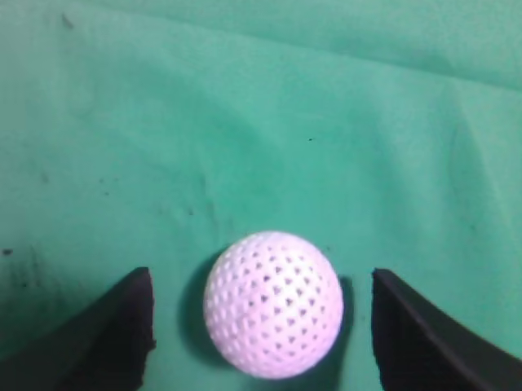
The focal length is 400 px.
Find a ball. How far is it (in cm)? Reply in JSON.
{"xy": [274, 304], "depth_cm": 10.5}
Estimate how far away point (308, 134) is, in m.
0.138
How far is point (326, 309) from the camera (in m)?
0.110
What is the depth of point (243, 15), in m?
0.132
